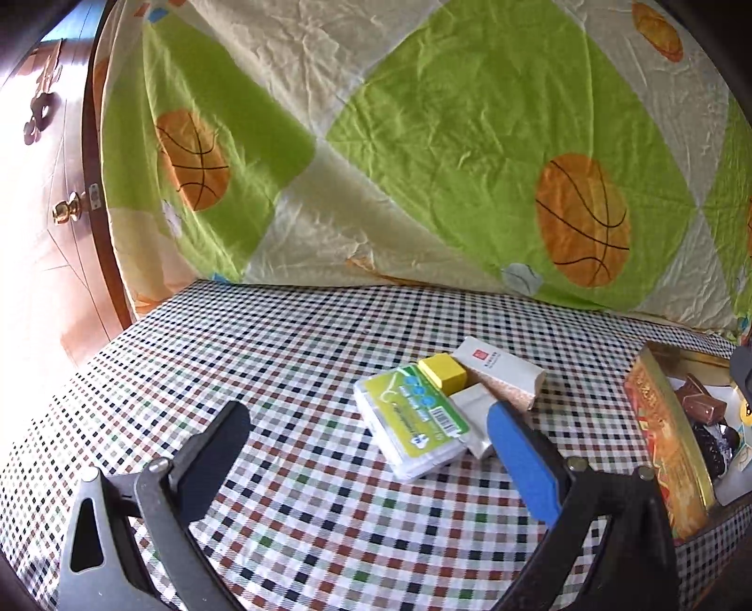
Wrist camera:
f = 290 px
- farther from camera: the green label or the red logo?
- The red logo.
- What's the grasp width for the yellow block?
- 0.034m.
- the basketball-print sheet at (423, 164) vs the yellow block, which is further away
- The basketball-print sheet.
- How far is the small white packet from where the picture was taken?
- 0.173m.
